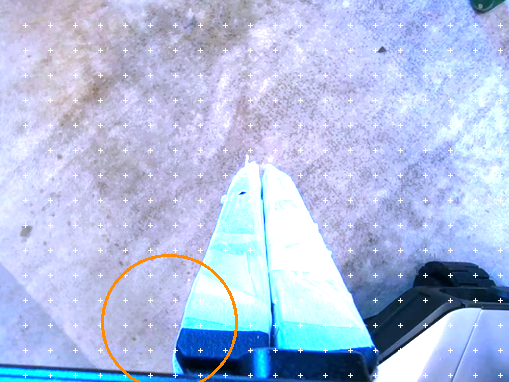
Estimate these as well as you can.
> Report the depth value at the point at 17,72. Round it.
About 0.57 m
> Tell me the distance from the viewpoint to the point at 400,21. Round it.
About 0.61 m
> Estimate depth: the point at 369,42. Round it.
About 0.61 m
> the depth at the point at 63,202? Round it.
About 0.58 m
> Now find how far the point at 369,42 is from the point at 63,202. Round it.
About 0.57 m
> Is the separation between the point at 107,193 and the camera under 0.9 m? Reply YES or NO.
YES
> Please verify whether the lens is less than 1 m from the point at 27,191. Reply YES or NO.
YES
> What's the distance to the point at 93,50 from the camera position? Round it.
About 0.58 m
